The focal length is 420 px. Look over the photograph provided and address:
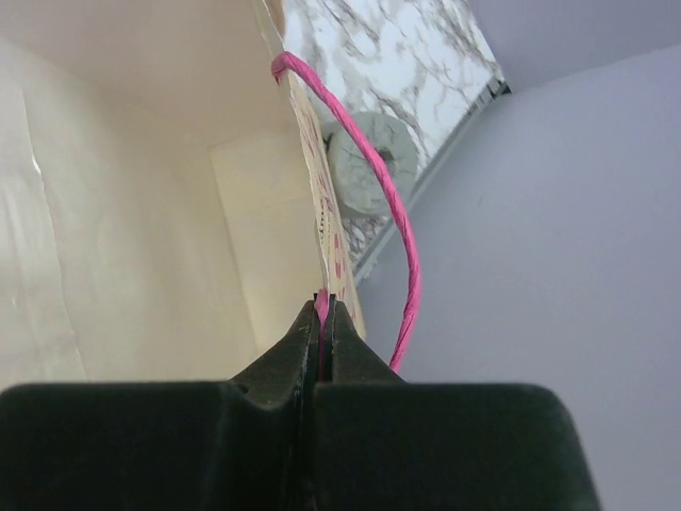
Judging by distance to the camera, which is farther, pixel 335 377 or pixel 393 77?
pixel 393 77

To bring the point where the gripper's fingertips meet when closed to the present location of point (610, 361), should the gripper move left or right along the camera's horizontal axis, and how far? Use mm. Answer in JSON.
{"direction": "right", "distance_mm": 211}

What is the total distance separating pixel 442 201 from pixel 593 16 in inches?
12.20

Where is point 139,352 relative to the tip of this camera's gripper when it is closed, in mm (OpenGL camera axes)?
(-112, -36, -92)

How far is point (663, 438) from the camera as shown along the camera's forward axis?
0.265 meters

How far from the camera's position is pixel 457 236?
537 mm

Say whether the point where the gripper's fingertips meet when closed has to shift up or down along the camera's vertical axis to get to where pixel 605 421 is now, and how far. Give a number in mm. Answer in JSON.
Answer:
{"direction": "down", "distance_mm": 96}

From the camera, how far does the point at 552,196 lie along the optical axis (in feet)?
1.567

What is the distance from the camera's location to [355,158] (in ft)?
1.274

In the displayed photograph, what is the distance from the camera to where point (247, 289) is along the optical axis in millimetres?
337

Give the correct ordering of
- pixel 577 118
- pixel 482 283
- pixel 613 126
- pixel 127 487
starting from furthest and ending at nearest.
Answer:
1. pixel 577 118
2. pixel 613 126
3. pixel 482 283
4. pixel 127 487

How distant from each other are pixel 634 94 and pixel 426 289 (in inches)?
13.79

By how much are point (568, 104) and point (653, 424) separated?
0.457 m

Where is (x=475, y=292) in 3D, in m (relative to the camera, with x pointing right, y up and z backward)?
(0.143, -0.038, -0.455)

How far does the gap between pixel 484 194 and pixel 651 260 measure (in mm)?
240

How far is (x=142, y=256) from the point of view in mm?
257

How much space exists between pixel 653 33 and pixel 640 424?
504 millimetres

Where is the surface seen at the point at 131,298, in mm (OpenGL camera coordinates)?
(-126, -24, -246)

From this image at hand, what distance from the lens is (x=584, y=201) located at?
44.1 centimetres

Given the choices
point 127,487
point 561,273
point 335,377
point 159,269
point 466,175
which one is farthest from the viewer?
point 466,175

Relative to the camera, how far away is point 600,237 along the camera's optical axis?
398 millimetres

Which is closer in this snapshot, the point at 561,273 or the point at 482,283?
the point at 561,273

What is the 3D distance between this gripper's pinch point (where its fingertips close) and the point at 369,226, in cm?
41.0

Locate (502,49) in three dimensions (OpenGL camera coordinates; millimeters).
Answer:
(253, 331, -658)

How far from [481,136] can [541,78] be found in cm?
13.1

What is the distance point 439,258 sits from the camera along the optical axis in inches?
20.89

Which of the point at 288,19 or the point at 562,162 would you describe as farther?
the point at 562,162
